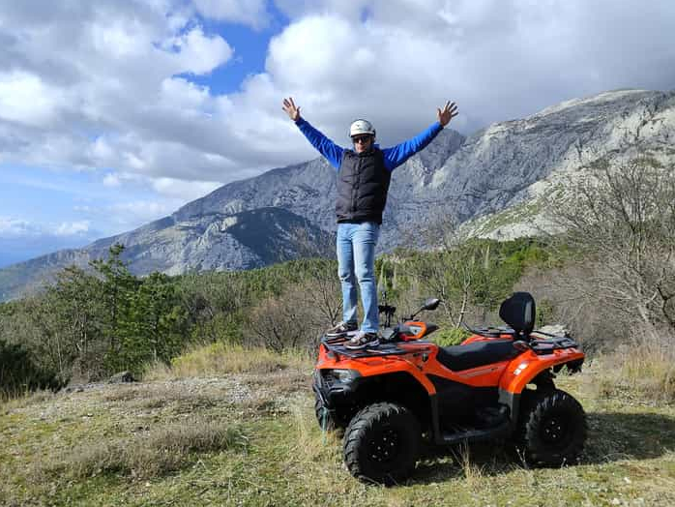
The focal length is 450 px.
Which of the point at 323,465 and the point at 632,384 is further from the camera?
the point at 632,384

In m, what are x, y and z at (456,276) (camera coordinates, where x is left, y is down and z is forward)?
(-6.06, 1.16, 22.82)

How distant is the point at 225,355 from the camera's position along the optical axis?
928 centimetres

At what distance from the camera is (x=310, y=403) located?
5.63m

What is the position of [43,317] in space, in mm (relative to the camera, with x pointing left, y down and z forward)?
(20012, 4375, 30623)

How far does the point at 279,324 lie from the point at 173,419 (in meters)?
30.3

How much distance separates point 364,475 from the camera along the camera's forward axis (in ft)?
11.5

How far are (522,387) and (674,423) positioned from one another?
8.04 ft

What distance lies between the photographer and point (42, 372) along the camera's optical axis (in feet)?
27.5

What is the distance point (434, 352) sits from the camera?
3853mm

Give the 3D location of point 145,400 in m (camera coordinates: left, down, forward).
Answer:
(2.39, 1.83, 5.61)

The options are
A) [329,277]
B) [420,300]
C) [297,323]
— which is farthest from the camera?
[297,323]

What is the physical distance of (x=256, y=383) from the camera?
263 inches

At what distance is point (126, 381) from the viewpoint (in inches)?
294

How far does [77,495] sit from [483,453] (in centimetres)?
340

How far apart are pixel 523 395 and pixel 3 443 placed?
4.97 meters

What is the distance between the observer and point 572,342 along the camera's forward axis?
4370 mm

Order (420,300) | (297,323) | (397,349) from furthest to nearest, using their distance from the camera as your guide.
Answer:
(297,323) > (420,300) > (397,349)

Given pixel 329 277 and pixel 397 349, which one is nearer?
pixel 397 349

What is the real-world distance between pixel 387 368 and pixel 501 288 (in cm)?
2625

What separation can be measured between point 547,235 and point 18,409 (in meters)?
12.8

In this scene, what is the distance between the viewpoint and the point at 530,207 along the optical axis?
15558mm

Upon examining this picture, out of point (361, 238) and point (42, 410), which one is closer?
point (361, 238)
